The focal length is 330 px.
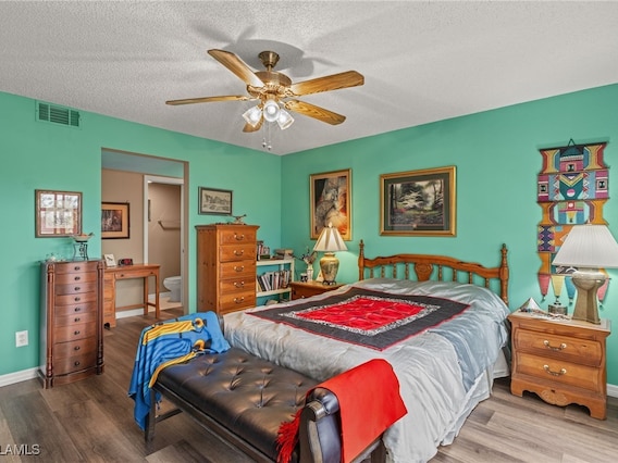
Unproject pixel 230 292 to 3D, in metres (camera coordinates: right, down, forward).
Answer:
(-0.97, 0.75, 4.04)

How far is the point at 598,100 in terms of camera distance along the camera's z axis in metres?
2.68

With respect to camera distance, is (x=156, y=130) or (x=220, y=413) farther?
(x=156, y=130)

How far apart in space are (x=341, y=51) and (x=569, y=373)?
285 cm

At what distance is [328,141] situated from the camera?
177 inches

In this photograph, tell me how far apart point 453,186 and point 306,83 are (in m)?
2.20

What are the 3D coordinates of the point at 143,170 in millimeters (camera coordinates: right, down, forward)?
(-2720, -1009, 5436)

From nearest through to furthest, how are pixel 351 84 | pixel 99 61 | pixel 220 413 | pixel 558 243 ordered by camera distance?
1. pixel 220 413
2. pixel 351 84
3. pixel 99 61
4. pixel 558 243

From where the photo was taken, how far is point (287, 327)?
2225mm

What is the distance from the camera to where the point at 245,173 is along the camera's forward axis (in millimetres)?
4833

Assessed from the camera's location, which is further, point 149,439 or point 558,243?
point 558,243

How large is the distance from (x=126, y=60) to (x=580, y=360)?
3922 millimetres

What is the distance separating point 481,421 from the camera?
228 centimetres

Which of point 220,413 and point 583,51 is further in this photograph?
point 583,51

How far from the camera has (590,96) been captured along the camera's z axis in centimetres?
272

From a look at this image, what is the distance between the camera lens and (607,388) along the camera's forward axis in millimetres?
2632

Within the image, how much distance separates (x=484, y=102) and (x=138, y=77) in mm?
3025

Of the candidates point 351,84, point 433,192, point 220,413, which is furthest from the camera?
point 433,192

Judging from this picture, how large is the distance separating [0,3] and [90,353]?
269cm

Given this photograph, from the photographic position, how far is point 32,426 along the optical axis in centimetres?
226

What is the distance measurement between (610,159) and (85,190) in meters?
4.77

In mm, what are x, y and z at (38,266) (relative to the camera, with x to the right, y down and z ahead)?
(-2509, 328, 3089)

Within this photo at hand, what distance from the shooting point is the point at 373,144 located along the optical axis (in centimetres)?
416
